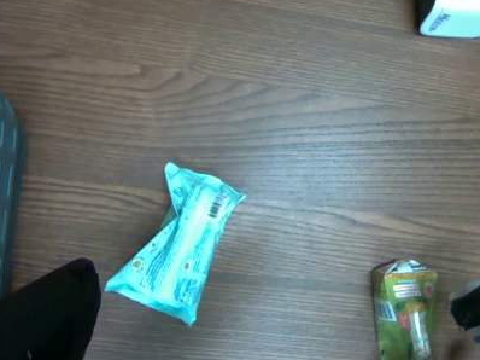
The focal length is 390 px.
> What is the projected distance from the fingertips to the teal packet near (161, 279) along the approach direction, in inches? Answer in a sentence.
Depth-wise, along the approach, the teal packet near (161, 279) lies in front of the fingers by 7 in.
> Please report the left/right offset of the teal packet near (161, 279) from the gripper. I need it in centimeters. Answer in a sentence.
Lining my fingers up with the teal packet near (161, 279) takes a sideways move of 12 cm left.
